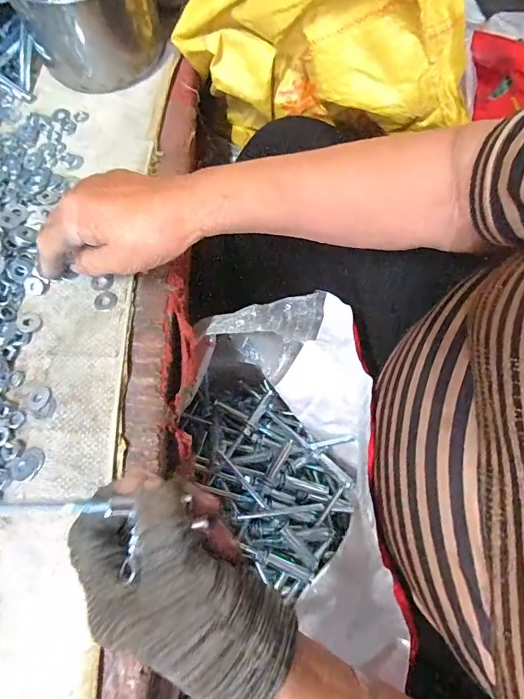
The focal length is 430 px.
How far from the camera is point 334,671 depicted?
0.245 m

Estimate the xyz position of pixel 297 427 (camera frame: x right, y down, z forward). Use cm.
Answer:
(3.9, 8.7, 49.6)

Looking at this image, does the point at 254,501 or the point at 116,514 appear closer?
the point at 116,514

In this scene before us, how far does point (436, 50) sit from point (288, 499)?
0.506 metres

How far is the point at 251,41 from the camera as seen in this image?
401 mm

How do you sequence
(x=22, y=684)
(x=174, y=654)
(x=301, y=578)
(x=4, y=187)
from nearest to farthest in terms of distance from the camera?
(x=174, y=654) < (x=22, y=684) < (x=4, y=187) < (x=301, y=578)

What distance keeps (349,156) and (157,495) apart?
268 millimetres

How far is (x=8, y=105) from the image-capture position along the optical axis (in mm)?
407

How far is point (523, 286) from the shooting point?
9.65 inches

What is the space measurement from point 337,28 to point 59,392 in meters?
0.364

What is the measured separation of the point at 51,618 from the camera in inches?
10.90

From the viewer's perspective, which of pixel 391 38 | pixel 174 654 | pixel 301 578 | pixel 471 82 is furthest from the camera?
pixel 471 82

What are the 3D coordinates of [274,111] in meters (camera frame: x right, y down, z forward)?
(0.013, -0.257, 0.453)

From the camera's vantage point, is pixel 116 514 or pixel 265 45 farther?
pixel 265 45

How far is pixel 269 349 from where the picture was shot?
0.458 metres

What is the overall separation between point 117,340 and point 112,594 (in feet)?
0.599

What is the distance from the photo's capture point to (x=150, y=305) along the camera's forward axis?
13.87 inches

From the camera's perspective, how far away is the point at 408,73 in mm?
346

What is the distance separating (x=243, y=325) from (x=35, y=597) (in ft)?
0.823

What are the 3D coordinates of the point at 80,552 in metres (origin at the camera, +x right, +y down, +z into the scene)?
(-0.096, 0.106, 0.229)

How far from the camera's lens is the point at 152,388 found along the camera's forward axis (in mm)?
333

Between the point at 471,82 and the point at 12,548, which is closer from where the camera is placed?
the point at 12,548

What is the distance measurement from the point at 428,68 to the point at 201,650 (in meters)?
0.419
